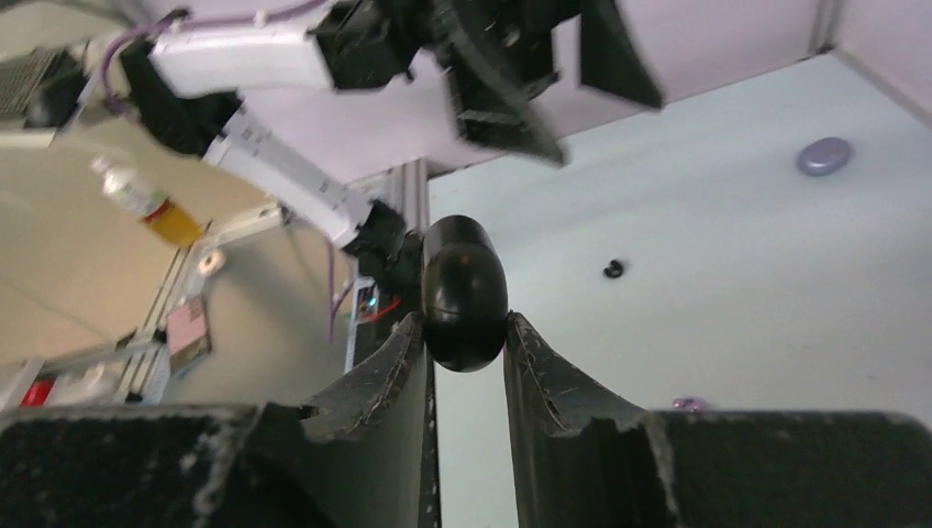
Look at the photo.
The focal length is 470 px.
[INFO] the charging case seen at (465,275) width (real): 24 millimeters
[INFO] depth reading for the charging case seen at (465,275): 126 millimeters
